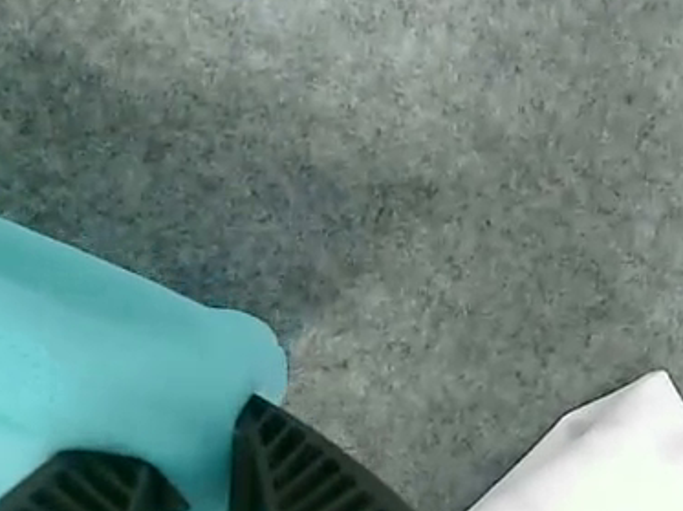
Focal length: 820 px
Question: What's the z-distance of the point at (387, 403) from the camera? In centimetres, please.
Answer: 25.9

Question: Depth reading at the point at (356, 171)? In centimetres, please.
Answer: 25.4

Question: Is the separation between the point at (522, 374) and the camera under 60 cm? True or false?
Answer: True.

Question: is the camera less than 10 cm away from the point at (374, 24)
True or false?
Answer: False.

